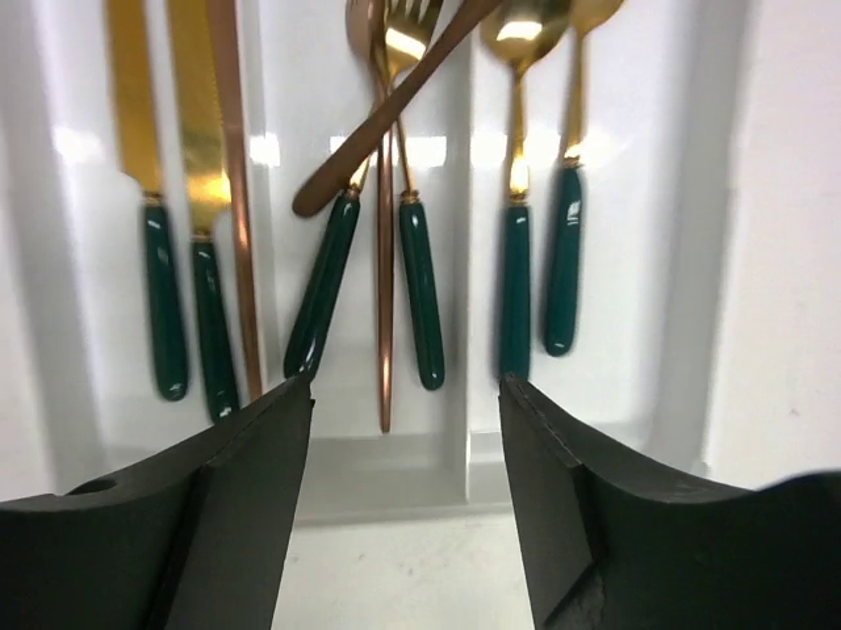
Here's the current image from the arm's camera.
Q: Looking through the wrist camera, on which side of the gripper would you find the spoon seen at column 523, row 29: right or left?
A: right
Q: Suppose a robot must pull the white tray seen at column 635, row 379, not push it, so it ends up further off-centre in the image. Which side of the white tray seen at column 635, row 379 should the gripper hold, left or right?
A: right
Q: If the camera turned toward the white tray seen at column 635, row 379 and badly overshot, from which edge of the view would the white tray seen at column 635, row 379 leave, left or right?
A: left
